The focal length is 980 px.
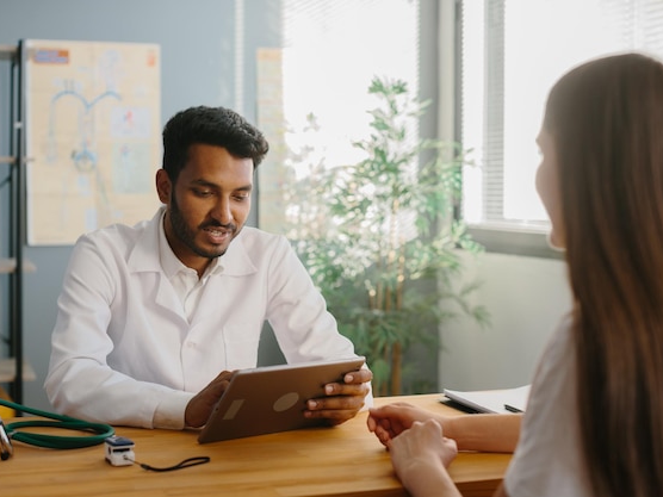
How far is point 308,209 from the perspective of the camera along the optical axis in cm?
445

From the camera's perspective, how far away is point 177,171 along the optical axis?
7.78ft

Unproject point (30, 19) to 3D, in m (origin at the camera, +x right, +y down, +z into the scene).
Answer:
(-1.26, -0.96, 4.11)

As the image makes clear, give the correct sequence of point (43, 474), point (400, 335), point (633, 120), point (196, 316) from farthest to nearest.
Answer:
point (400, 335)
point (196, 316)
point (43, 474)
point (633, 120)

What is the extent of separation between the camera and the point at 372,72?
4573 millimetres

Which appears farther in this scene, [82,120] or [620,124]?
[82,120]

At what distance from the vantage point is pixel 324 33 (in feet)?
14.8

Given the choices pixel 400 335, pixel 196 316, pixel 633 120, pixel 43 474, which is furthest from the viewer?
pixel 400 335

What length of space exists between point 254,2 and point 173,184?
7.34 ft

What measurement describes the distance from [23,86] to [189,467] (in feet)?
9.75

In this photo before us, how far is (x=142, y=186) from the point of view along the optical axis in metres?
4.27

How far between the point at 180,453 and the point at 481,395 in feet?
2.22

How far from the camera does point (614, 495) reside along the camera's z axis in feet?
3.38

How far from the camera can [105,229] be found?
236 cm

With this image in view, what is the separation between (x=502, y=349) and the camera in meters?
4.11

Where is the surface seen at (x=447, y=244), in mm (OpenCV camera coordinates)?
(525, -16, 4415)

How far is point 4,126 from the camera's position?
4.10 meters

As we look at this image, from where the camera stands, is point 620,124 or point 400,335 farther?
point 400,335

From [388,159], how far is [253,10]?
926mm

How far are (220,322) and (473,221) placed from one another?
90.7 inches

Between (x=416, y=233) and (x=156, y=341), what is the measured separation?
2.53 m

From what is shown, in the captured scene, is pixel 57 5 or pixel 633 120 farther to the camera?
pixel 57 5

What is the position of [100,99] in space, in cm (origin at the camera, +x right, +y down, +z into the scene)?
(-99, -64, 420)
